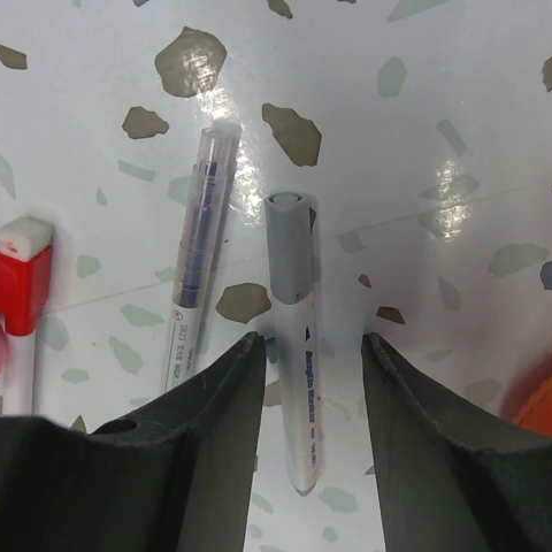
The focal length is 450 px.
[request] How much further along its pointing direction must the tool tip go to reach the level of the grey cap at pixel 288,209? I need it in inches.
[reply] 0.5 inches
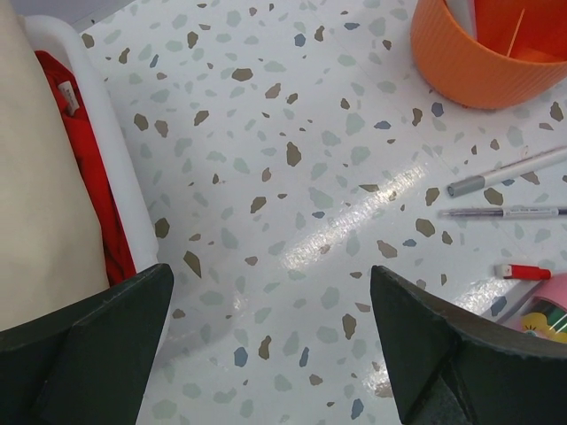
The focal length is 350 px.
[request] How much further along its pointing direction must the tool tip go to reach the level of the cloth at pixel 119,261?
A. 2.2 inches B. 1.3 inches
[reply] A
